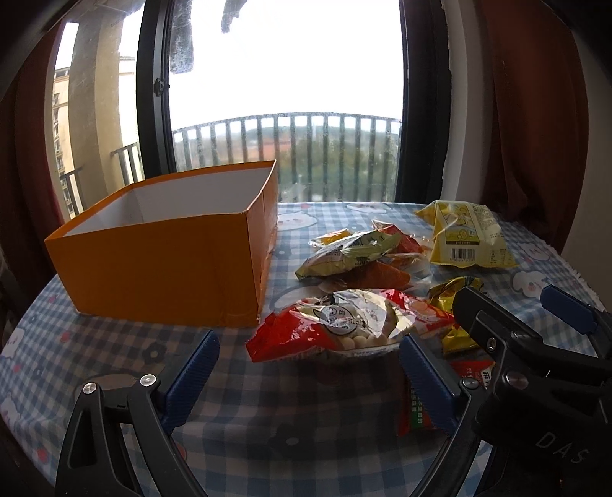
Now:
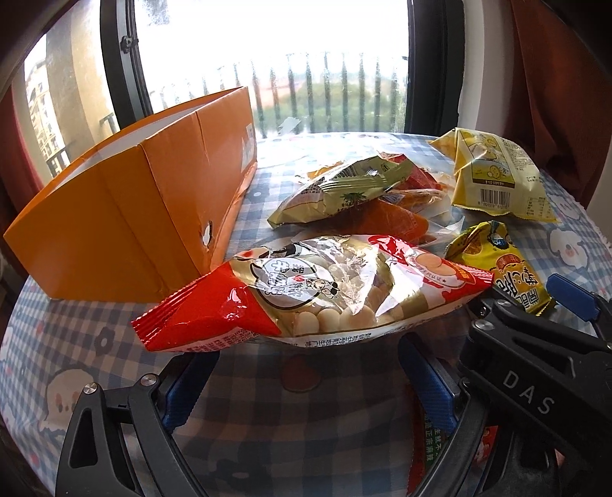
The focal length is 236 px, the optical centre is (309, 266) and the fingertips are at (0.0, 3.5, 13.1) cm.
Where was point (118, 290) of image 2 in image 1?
[170, 315]
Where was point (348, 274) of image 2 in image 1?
[370, 315]
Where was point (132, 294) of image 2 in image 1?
[184, 320]
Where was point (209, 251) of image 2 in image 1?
[260, 294]
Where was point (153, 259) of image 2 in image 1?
[225, 294]
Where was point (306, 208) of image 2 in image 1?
[328, 266]
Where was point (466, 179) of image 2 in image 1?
[440, 242]
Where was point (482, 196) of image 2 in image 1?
[453, 254]
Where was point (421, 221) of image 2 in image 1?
[405, 275]
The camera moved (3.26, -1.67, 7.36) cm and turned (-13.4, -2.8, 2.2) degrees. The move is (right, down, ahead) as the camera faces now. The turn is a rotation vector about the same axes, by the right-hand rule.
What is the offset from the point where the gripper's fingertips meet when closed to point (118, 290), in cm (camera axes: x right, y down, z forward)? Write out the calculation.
In image 1: (170, 315)
Lens distortion: too large to triangulate
Estimated depth ≈ 14.5 cm
Right of the camera ≈ -15.6 cm
Down from the camera ≈ 1.9 cm
From the fingertips = (right, down, depth) − fingertips = (-15.6, 1.9, 14.5) − (0.0, 3.5, 13.1) = (-15.6, -1.6, 1.4) cm
Is that point where the fingertips would close? no
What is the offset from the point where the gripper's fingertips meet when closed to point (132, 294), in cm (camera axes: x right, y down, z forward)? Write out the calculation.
In image 1: (184, 320)
Lens distortion: too large to triangulate
Estimated depth ≈ 15.0 cm
Right of the camera ≈ -14.3 cm
Down from the camera ≈ 2.3 cm
From the fingertips = (right, down, depth) − fingertips = (-14.3, 2.3, 15.0) − (0.0, 3.5, 13.1) = (-14.3, -1.2, 1.9) cm
Is that point where the fingertips would close? no
